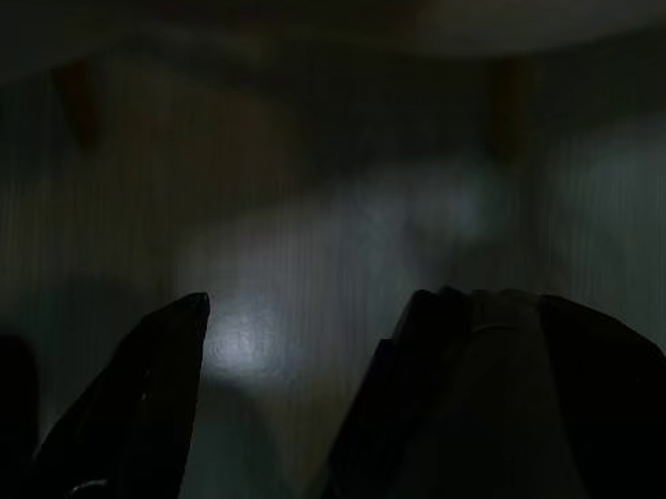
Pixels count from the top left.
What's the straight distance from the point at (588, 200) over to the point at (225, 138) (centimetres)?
33.2 cm

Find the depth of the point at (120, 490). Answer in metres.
0.069 m

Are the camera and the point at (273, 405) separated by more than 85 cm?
no

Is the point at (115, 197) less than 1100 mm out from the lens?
yes

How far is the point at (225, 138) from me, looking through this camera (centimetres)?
51.9 cm

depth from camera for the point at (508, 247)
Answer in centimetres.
49.1 cm

